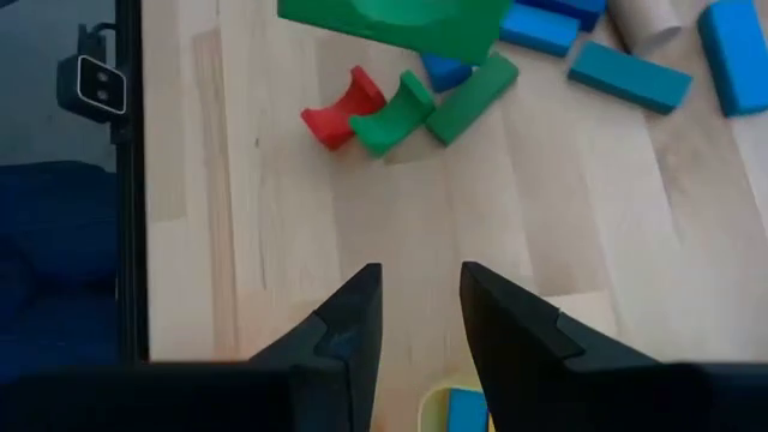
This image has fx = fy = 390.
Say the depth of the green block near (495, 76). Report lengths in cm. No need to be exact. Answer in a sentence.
The distance between the lens and the green block near (495, 76) is 29 cm.
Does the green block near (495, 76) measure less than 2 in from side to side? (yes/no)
Yes
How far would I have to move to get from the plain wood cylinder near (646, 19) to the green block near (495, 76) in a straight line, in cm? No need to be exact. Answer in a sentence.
The green block near (495, 76) lies at a distance from the plain wood cylinder near (646, 19) of about 10 cm.
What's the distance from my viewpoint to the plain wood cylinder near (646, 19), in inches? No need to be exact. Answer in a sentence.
The z-distance from the camera to the plain wood cylinder near (646, 19) is 10 in.
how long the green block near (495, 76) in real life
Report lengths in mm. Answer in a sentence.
The span of the green block near (495, 76) along its longest direction is 76 mm.
